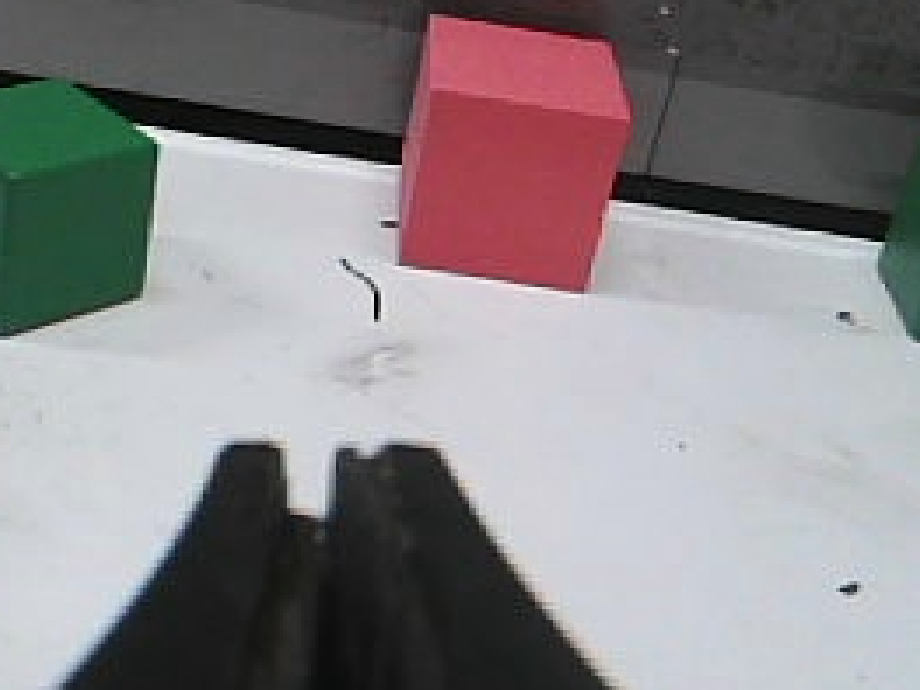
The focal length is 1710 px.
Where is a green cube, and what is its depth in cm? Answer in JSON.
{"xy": [33, 183], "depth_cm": 43.7}
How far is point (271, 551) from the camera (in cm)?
10.7
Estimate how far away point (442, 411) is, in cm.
45.8
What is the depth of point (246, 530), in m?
0.110
